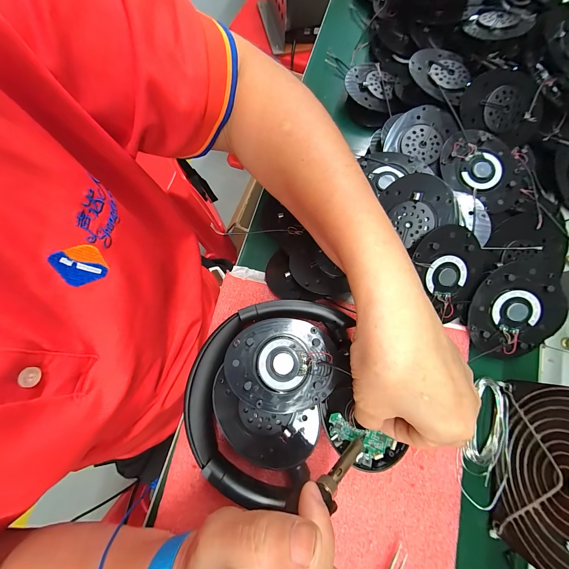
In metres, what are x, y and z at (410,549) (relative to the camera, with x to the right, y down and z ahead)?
(0.097, 0.204, 0.204)

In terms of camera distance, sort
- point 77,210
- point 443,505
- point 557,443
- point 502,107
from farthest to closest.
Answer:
point 502,107 > point 443,505 > point 557,443 > point 77,210

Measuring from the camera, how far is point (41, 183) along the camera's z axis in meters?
0.141

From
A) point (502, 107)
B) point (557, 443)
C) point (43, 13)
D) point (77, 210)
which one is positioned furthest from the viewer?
point (502, 107)

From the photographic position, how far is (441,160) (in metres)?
0.267

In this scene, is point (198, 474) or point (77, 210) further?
point (198, 474)

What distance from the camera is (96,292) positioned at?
18.1cm

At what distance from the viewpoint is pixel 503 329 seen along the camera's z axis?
0.233 meters

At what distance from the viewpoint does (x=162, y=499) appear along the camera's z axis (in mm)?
214

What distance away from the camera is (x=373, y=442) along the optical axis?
0.684 ft

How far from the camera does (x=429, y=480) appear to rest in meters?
0.216

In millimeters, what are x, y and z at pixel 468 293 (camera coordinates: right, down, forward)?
(165, 8, 239)

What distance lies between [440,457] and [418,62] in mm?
384

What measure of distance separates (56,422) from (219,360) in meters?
0.114

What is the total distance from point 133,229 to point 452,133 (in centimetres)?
31.3

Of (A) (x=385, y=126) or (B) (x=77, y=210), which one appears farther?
(A) (x=385, y=126)

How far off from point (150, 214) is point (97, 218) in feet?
0.213

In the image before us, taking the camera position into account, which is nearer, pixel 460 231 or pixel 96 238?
pixel 96 238

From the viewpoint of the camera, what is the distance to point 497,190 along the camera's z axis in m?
0.259

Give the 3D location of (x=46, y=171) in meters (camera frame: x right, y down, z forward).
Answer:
(-0.125, -0.060, 0.140)

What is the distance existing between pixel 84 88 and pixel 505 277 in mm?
324

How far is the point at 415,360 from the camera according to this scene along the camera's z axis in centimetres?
13.7

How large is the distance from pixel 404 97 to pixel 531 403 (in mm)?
311
